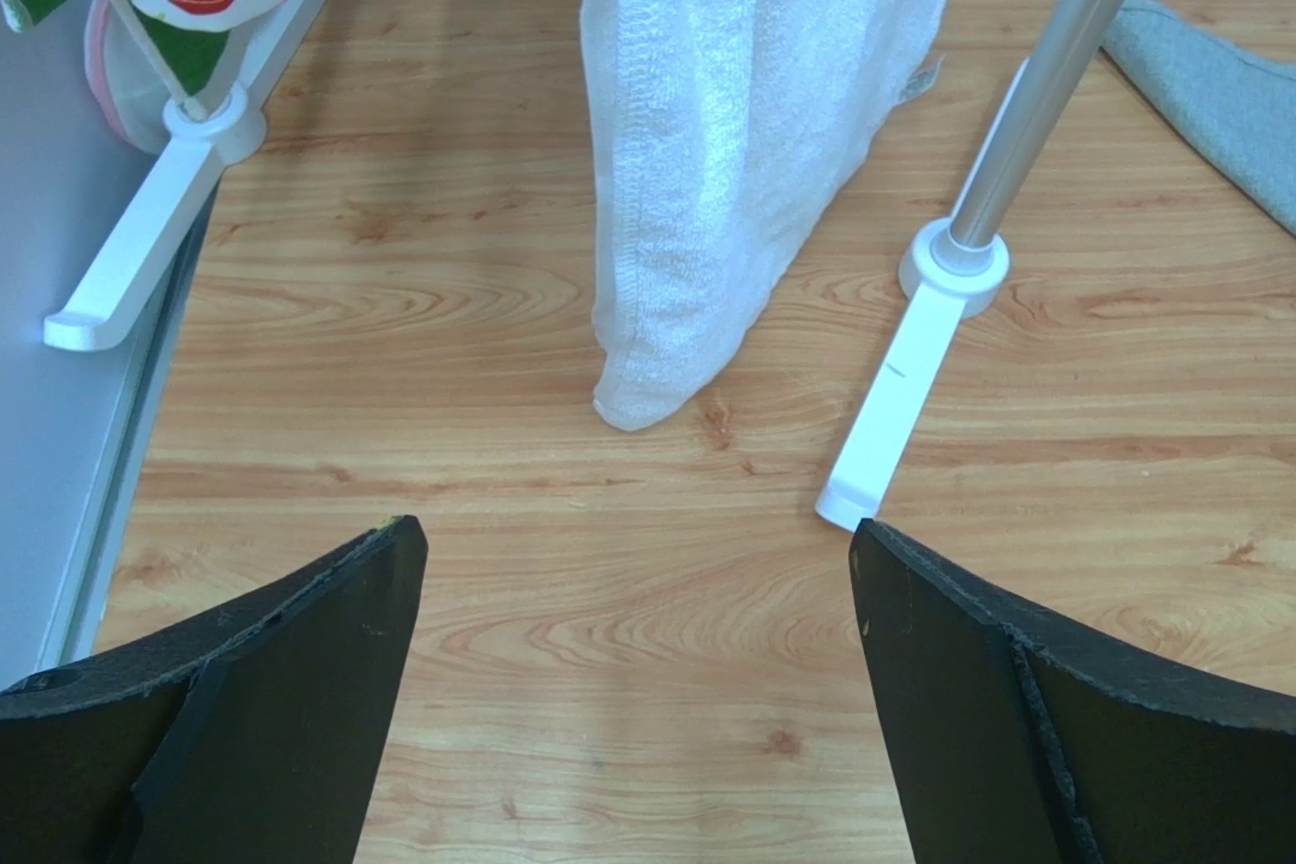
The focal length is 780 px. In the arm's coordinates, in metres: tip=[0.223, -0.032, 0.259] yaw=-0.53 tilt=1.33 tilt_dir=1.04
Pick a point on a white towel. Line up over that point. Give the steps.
White towel: at (744, 88)
Spot straight below the gripper: (650, 708)
Error right in the picture ≈ 0.034 m
Error up in the picture ≈ 0.174 m
Picture right, in the arm's axes = (cos(yaw), sin(yaw)) = (cos(-0.53), sin(-0.53)) = (0.863, -0.506)
Picture up, in the arm's axes = (-sin(yaw), cos(yaw)) = (0.506, 0.863)
Move = error right × picture right + error up × picture up = 0.034 × (0.863, -0.506) + 0.174 × (0.506, 0.863) = (0.117, 0.133) m
Target = tip + move = (0.223, -0.032) + (0.117, 0.133) = (0.340, 0.101) m
Distance to move = √(0.117² + 0.133²) = 0.177 m
Lined up before moving (within 0.02 m)? 0.177 ≥ 0.02, so no
